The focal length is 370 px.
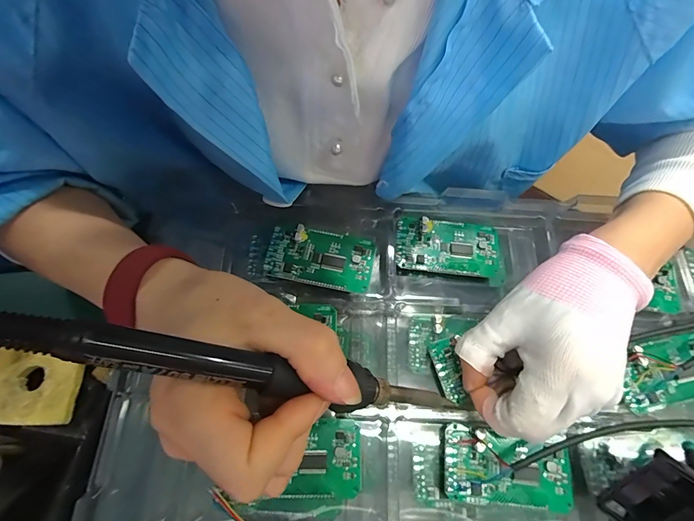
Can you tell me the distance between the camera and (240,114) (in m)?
0.187

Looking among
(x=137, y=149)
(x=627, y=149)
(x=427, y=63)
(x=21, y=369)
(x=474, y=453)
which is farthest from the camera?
(x=627, y=149)

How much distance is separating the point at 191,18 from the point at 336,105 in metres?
0.082

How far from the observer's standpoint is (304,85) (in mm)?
208

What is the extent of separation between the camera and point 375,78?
0.197m

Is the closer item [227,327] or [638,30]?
[227,327]

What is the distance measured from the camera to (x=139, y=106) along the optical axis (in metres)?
0.227

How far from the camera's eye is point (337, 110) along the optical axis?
214 mm

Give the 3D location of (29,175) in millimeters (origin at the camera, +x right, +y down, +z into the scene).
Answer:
(-179, -48, 208)

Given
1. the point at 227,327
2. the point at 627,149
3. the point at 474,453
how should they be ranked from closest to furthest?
the point at 227,327 → the point at 474,453 → the point at 627,149

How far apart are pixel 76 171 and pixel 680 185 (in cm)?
36.2

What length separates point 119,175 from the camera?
0.243 metres

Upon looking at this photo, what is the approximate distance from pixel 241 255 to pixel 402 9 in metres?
0.181

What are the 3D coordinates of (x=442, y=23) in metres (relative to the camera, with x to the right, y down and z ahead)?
(0.043, -0.107, 0.168)

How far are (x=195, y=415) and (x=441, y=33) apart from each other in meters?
0.188

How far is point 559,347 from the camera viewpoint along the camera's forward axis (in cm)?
18.1

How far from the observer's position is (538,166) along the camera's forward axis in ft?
0.901

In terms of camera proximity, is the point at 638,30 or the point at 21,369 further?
the point at 21,369

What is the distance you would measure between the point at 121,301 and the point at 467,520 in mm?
236

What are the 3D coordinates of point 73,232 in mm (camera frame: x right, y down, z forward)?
(-147, -15, 199)

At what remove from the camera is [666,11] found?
17.7 centimetres

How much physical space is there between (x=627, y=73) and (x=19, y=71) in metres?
0.310
